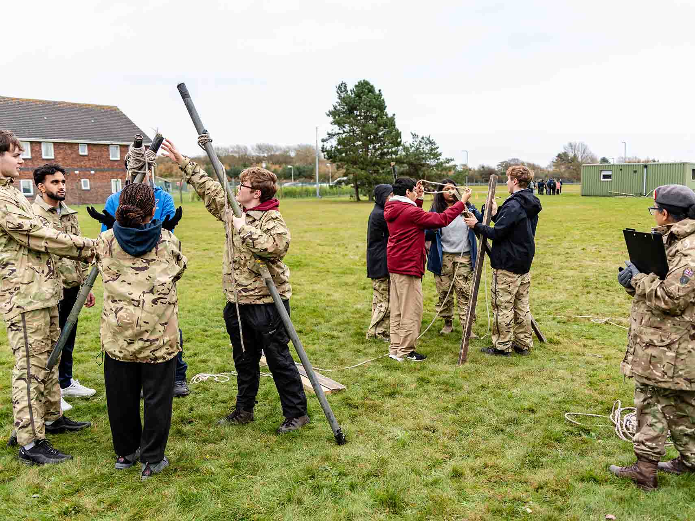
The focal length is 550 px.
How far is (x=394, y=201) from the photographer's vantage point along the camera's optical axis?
22.8 feet

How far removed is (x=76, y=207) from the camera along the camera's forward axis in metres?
40.9

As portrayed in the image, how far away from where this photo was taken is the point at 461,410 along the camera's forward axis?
17.9 ft

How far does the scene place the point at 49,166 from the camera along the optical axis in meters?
5.07

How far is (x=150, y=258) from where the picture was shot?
4.04 metres

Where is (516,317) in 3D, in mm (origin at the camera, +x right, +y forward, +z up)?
(2235, 7339, -753)

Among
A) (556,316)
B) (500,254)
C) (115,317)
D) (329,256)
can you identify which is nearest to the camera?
(115,317)

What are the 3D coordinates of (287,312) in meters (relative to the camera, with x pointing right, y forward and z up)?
(-0.54, 4.97, -0.47)

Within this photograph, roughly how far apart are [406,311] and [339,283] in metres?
5.27

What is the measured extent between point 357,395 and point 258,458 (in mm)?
1644

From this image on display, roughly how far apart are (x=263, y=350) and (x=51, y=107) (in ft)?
161

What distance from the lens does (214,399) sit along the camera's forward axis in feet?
19.2

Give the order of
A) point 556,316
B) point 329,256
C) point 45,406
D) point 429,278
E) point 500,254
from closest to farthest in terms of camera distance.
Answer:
point 45,406 → point 500,254 → point 556,316 → point 429,278 → point 329,256

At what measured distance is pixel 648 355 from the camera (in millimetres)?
3913

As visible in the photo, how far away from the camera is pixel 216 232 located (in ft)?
73.4

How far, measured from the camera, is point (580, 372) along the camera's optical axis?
6501 millimetres

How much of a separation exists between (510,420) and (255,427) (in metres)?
2.39

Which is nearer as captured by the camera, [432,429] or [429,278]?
[432,429]

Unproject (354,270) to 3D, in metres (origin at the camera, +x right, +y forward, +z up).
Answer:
(0.16, 13.79, -0.24)

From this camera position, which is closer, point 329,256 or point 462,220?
point 462,220

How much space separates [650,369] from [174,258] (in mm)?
3555

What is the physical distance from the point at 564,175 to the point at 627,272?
70568 mm

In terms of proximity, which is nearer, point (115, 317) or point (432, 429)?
point (115, 317)
